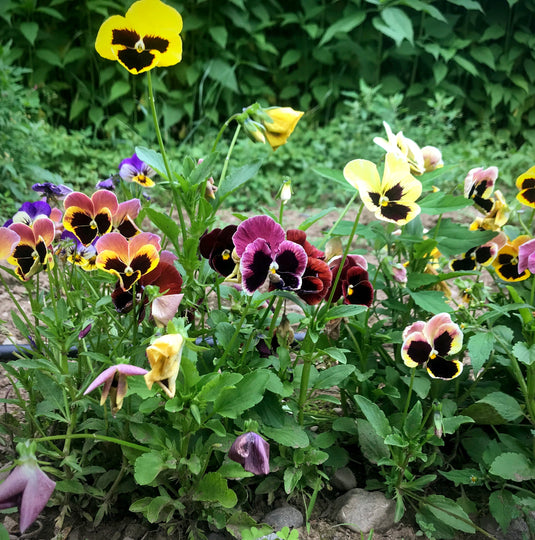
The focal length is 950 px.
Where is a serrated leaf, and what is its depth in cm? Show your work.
Pixel: (449, 513)
Endpoints: (426, 497), (475, 531)
Apparent size = √((475 − 426)² + (531 − 497)²) = 60 px
True size ≈ 4.8 cm
Depth = focal length × true size ÷ apparent size = 950 × 4.8 ÷ 60 = 76.0 cm
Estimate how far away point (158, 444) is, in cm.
70.1
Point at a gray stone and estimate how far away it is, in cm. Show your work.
Pixel: (364, 511)
Endpoints: (333, 507), (394, 514)
Apparent size = √((394 − 333)² + (514 − 507)²) = 61 px
True size ≈ 5.0 cm
Depth = focal length × true size ÷ apparent size = 950 × 5.0 ÷ 61 = 77.9 cm
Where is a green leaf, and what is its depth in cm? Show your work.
Pixel: (494, 409)
Endpoints: (463, 411), (520, 408)
Apparent size = √((520 − 463)² + (411 − 408)²) = 57 px
True size ≈ 4.7 cm
Depth = focal length × true size ÷ apparent size = 950 × 4.7 ÷ 57 = 78.3 cm
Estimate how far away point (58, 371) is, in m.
0.715
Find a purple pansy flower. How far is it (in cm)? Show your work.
Pixel: (268, 255)
Endpoints: (240, 223), (296, 289)
Apparent size = √((296 − 240)² + (289 − 223)²) = 87 px
True size ≈ 6.2 cm
Depth = focal length × true size ÷ apparent size = 950 × 6.2 ÷ 87 = 67.7 cm
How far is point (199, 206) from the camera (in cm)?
73.4
